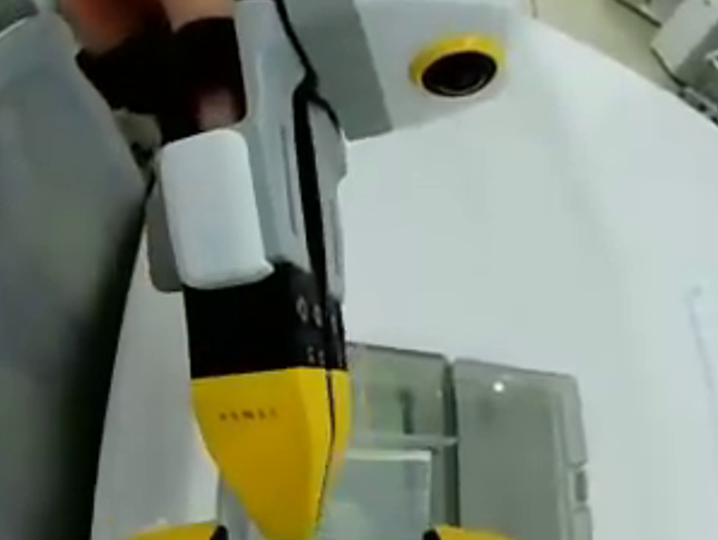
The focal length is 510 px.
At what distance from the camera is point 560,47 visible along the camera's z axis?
736 millimetres

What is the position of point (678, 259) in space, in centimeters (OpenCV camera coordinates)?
(40.4, -2.0, 55.5)

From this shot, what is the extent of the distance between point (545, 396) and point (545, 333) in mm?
78

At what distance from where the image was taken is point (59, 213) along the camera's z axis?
256 mm

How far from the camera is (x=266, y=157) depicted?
103 millimetres

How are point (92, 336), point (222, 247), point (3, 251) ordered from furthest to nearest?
point (92, 336) > point (3, 251) > point (222, 247)

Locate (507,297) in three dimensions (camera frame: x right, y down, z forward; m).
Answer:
(0.123, 0.022, 0.413)

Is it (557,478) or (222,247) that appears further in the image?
(557,478)

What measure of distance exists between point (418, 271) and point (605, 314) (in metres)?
0.204

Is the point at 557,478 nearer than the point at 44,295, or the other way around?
the point at 44,295

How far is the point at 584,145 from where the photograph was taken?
1.937 feet

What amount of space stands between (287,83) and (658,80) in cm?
389.0

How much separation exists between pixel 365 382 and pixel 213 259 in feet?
0.779

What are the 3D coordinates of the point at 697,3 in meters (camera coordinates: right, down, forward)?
(2.583, -2.053, 2.852)

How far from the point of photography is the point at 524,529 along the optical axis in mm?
290

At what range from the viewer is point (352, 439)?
0.305 metres

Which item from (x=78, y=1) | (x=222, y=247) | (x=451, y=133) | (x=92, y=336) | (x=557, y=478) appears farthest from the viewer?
(x=451, y=133)

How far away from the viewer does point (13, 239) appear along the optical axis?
0.221m

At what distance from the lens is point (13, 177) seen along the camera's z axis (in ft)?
0.709

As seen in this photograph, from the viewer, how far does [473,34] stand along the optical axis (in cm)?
12.6

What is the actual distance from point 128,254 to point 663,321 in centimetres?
51.8

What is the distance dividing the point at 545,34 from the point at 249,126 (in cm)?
80.5

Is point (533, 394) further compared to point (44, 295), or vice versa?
point (533, 394)
